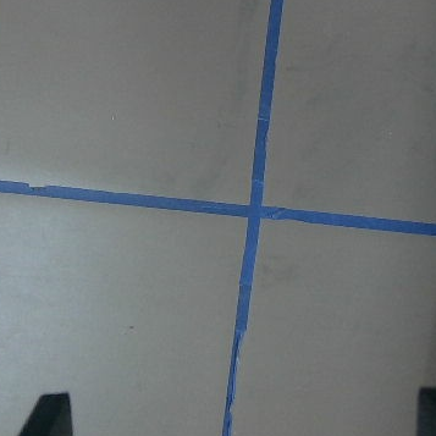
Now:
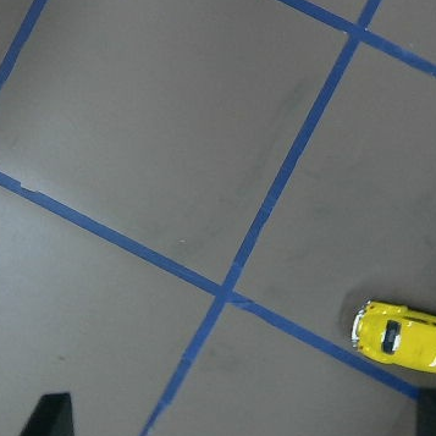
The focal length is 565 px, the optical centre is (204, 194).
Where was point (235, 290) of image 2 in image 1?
[263, 204]
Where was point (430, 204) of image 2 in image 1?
[416, 53]
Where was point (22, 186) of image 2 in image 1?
[31, 185]
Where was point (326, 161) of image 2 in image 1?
[303, 51]
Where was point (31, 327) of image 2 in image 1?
[92, 311]
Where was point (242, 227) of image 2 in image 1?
[248, 144]
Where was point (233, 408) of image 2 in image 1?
[304, 312]
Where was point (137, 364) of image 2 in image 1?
[201, 306]
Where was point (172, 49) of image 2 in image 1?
[118, 2]
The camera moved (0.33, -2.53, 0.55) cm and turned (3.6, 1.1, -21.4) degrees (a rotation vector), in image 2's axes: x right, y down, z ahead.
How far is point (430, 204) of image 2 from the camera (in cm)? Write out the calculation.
Same point in image 1: (416, 53)
Lens distortion: small
Corrected for the turn = (416, 53) rotated by (-3.6, -1.1, 21.4) degrees = (432, 173)
Disparity in y = 173 - 204 = -31 px
Pixels from centre = 173 - 194 = -21 px
Depth = (focal length · move down - pixels from centre · move ahead) / disparity = (565 · (-2.53) - (-21) · 0.55) / (-31) = (-1429.45 - (-11.55)) / (-31) = -1417.9 / (-31) = 45.7 cm
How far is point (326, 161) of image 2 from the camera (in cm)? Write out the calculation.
Same point in image 1: (303, 51)
Lens distortion: small
Corrected for the turn = (303, 51) rotated by (-3.6, -1.1, 21.4) degrees = (329, 131)
Disparity in y = 131 - 161 = -30 px
Pixels from centre = 131 - 194 = -63 px
Depth = (focal length · move down - pixels from centre · move ahead) / disparity = (565 · (-2.53) - (-63) · 0.55) / (-30) = (-1429.45 - (-34.65)) / (-30) = -1394.8 / (-30) = 46.5 cm
